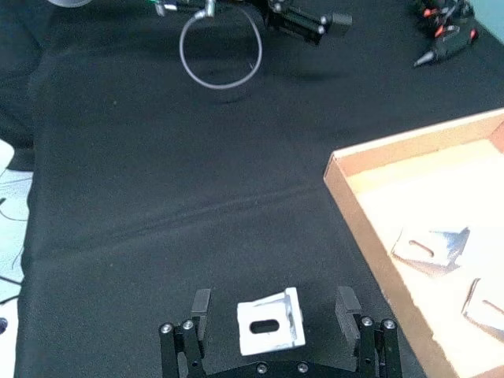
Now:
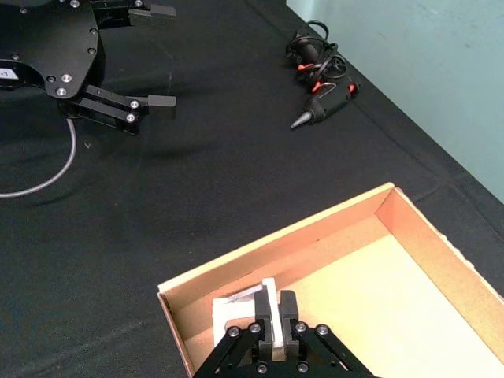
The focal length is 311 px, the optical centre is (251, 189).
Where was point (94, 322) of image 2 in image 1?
[274, 182]
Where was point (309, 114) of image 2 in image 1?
[432, 54]
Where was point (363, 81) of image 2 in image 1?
[482, 30]
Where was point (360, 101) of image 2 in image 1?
[477, 48]
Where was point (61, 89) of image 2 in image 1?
[278, 6]
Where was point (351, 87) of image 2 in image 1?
[472, 33]
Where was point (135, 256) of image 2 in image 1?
[296, 145]
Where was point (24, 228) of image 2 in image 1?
[216, 119]
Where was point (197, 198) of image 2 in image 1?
[338, 111]
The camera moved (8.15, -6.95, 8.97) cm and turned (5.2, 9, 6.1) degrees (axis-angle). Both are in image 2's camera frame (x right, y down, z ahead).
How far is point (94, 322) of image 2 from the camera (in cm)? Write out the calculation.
Same point in image 1: (274, 182)
Lens distortion: small
Without the rotation = (274, 182) rotated by (-5.2, -9, -6.1) degrees = (226, 210)
Shift in x = 226 − 94 = 132 px
Pixels from centre = 226 − 251 = -25 px
Depth = (focal length × move right − pixels from centre × move ahead) / shift = (311 × 8.15 − (-25) × 8.97) / 132 = (2534.65 − (-224.25)) / 132 = 2758.9 / 132 = 20.9 cm
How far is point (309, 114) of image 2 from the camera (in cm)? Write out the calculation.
Same point in image 1: (432, 54)
Lens distortion: small
Without the rotation = (432, 54) rotated by (-5.2, -9, -6.1) degrees = (355, 80)
Shift in x = 355 − 309 = 46 px
Pixels from centre = 355 − 251 = 104 px
Depth = (focal length × move right − pixels from centre × move ahead) / shift = (311 × 8.15 − 104 × 8.97) / 46 = (2534.65 − 932.88) / 46 = 1601.77 / 46 = 34.8 cm
